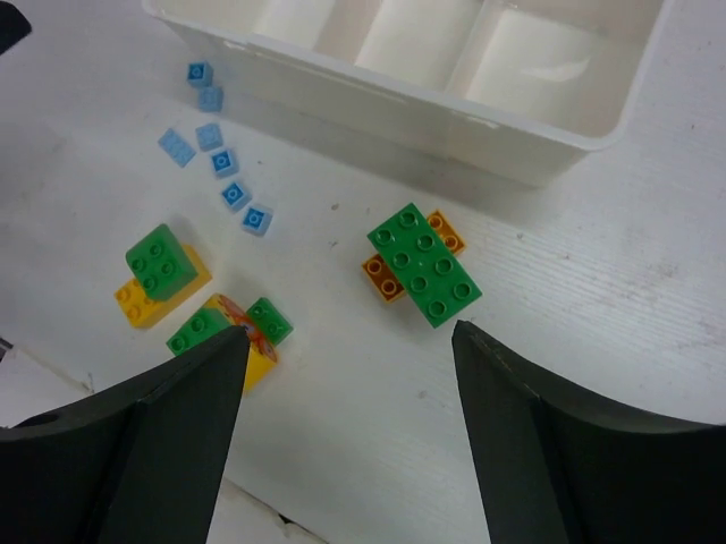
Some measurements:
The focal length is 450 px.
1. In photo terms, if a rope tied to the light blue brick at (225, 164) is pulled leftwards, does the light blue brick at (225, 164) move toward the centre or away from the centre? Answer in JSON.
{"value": "away from the centre"}
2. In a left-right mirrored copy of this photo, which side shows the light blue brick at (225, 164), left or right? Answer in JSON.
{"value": "right"}
